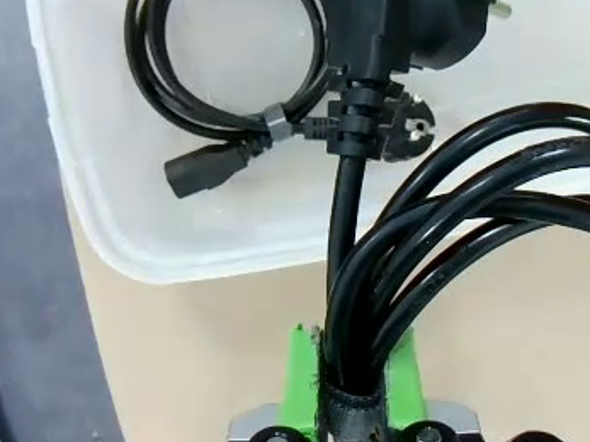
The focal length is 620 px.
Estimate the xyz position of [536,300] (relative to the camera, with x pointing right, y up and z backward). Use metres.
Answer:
(0.156, -0.052, -0.376)

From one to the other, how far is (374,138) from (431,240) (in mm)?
25

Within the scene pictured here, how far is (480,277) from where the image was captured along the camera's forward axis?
37.7 cm

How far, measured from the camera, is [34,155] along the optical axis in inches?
52.97

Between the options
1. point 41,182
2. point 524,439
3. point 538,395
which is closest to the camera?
point 524,439

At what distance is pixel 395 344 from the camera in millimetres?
135

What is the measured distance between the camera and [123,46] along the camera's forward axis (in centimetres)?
32.4

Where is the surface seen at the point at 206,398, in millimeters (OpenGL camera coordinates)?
(-64, -126, -424)

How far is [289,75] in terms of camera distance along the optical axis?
349mm

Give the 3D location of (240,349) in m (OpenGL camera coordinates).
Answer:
(-0.038, -0.087, -0.411)

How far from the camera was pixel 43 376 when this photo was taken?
58.15 inches

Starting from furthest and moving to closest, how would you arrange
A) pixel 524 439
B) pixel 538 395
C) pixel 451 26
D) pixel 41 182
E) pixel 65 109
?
pixel 41 182 > pixel 538 395 > pixel 65 109 > pixel 451 26 > pixel 524 439

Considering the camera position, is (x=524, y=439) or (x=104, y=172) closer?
(x=524, y=439)

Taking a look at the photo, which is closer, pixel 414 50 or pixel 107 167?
pixel 414 50

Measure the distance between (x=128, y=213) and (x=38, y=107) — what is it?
118.2 cm

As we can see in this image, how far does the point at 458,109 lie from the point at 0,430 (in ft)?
5.429

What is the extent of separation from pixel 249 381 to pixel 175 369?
53 mm

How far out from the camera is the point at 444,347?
0.392 metres

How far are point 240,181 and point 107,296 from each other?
0.129 meters

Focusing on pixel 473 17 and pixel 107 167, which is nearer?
pixel 473 17

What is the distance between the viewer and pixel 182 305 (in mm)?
410

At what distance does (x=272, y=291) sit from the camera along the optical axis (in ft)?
1.306

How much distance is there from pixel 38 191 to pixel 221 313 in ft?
3.648
